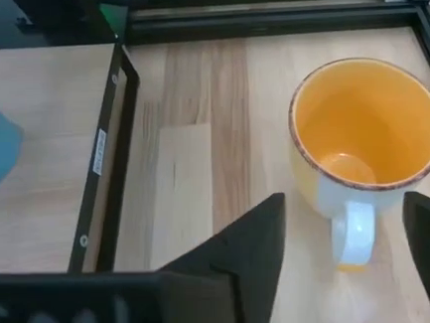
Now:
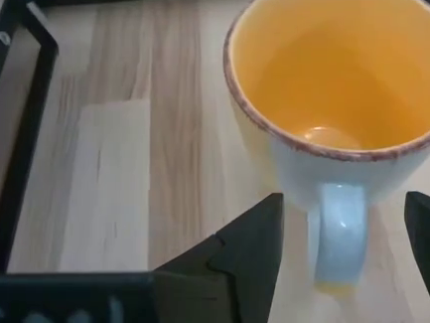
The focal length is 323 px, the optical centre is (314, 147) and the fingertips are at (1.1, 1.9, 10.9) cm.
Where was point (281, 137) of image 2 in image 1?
[325, 174]
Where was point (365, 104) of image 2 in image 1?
[377, 141]
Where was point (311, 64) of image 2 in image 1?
[340, 111]
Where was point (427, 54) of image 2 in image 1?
[419, 115]
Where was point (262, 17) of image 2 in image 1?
[313, 86]
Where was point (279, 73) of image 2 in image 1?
[318, 118]
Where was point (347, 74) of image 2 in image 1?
[365, 119]
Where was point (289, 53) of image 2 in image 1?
[326, 105]
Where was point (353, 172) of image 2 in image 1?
[367, 196]
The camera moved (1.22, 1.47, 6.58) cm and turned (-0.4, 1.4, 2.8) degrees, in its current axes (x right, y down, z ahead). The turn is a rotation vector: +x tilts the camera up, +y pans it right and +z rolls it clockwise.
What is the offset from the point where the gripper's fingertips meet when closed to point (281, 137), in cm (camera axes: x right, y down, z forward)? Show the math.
Same point in image 1: (325, 174)
Lens distortion: small
Without the rotation = (325, 174) rotated by (0.4, -1.4, -2.8) degrees = (318, 171)
Shift in x = 318 - 281 = 37 px
Pixels from centre = 318 - 314 = 4 px
Depth = (focal length * move right - pixels from centre * move ahead) / shift = (323 * 1.22 - 4 * 6.58) / 37 = (394.06 - 26.32) / 37 = 367.74 / 37 = 9.9 cm
Right of the camera = (x - centre x) * depth / focal length = (281 - 314) * 9.9 / 323 = -1.0 cm
Down from the camera = (y - centre y) * depth / focal length = (137 - 147) * 9.9 / 323 = -0.3 cm
Offset = (right, down, depth) - fingertips = (-1.0, -0.3, 9.9) - (1.1, 1.9, 10.9) = (-2.1, -2.2, -1.0) cm
Is that point where the fingertips would close? no
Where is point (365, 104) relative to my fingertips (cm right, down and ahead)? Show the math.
Same point in image 1: (377, 141)
Lens distortion: small
Without the rotation = (377, 141) rotated by (0.4, -1.4, -2.8) degrees = (368, 136)
Shift in y = 136 - 104 = 32 px
Pixels from centre = 136 - 147 = -11 px
Depth = (focal length * move down - pixels from centre * move ahead) / shift = (323 * 1.47 - (-11) * 6.58) / 32 = (474.81 - (-72.38)) / 32 = 547.19 / 32 = 17.1 cm
Right of the camera = (x - centre x) * depth / focal length = (365 - 314) * 17.1 / 323 = 2.7 cm
Down from the camera = (y - centre y) * depth / focal length = (104 - 147) * 17.1 / 323 = -2.3 cm
Offset = (right, down, depth) - fingertips = (2.7, -2.3, 17.1) - (1.1, 1.9, 10.9) = (1.6, -4.2, 6.2) cm
Is that point where the fingertips would close? no
